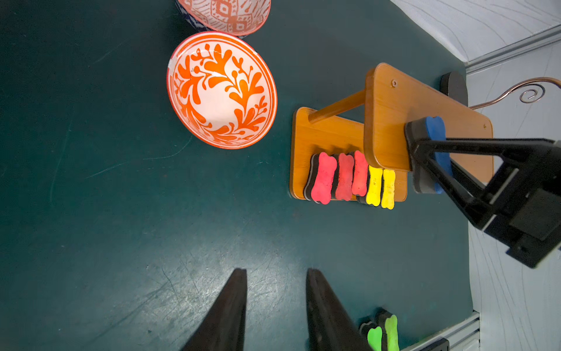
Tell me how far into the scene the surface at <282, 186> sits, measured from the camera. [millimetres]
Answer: The depth is 295 mm.
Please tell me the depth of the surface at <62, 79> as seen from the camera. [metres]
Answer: About 0.187 m.
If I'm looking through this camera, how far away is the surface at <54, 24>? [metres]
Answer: Maybe 0.186 m.
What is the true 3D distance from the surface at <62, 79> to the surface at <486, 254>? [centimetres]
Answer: I get 95.3 cm.
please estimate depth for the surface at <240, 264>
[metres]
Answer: The surface at <240, 264> sits about 0.260 m away.
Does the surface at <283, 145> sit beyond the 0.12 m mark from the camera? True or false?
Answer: True
